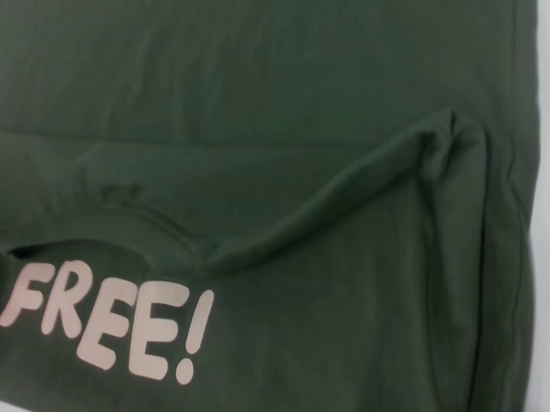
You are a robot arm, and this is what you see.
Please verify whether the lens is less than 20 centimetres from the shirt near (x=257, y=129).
nope

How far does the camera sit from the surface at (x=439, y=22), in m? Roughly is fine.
0.30 metres

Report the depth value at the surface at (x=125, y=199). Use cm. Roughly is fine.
36 centimetres

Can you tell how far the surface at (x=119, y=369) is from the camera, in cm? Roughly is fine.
31 centimetres

